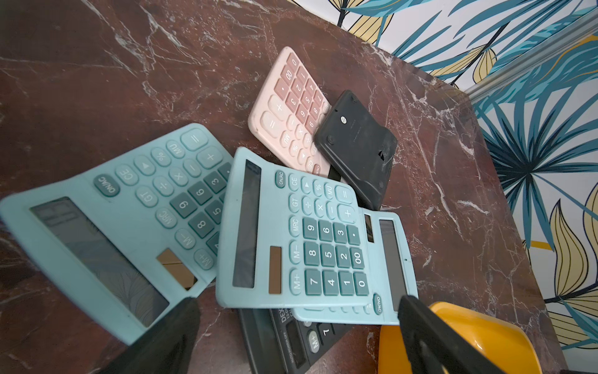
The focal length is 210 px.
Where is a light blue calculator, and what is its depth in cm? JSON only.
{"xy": [117, 230], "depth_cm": 14.8}
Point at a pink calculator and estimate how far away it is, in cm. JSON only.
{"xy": [291, 105], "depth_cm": 22.4}
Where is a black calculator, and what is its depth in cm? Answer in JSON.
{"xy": [285, 343], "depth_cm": 18.0}
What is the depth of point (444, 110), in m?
0.531
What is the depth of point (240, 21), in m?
0.297
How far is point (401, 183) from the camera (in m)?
0.363
